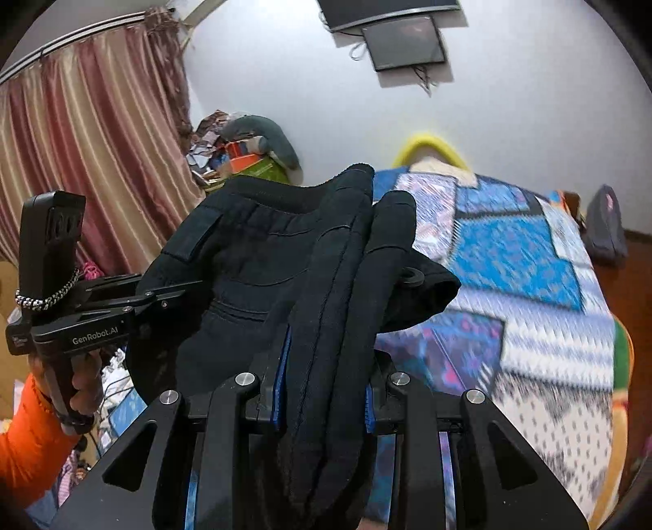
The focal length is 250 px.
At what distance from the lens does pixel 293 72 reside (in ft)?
3.963

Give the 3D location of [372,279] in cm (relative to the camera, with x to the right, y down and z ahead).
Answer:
(2.0, 0.3, 9.4)

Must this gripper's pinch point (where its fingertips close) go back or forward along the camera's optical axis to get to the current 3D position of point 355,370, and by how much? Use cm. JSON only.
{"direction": "back", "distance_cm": 4.7}

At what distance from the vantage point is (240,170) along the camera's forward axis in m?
1.428

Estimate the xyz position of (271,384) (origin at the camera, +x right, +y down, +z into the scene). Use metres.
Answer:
(-0.016, 0.037, 0.076)

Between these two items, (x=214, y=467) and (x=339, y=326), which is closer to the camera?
(x=214, y=467)

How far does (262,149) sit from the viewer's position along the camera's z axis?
58.89 inches

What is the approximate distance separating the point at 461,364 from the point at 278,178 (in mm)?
1689

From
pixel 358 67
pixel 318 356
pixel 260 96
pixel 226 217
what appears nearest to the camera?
pixel 318 356

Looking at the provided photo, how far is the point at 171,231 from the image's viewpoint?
147.6 centimetres

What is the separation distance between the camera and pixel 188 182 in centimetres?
154.4

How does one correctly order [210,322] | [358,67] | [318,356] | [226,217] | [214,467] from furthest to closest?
[358,67] → [226,217] → [210,322] → [318,356] → [214,467]

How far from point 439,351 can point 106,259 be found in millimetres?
1689

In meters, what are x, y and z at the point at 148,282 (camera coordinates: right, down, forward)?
(-0.135, 0.008, 0.168)

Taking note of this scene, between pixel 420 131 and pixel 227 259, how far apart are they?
138.7cm

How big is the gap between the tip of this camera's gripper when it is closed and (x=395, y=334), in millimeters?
205

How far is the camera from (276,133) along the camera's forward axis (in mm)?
1457

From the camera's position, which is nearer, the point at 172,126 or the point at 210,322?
the point at 210,322

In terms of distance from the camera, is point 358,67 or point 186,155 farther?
point 186,155

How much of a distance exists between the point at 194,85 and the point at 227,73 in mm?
422

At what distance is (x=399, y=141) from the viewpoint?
125.9cm

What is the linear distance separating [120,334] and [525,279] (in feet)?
1.516

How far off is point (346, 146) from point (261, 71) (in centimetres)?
80.7

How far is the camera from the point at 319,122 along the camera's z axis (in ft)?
4.587

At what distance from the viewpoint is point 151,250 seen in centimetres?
135.9

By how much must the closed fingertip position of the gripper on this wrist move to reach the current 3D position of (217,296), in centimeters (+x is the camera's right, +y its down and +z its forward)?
(-8.0, -1.8, 5.6)

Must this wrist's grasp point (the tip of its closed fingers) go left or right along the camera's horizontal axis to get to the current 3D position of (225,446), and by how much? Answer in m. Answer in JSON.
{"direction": "left", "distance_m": 0.024}
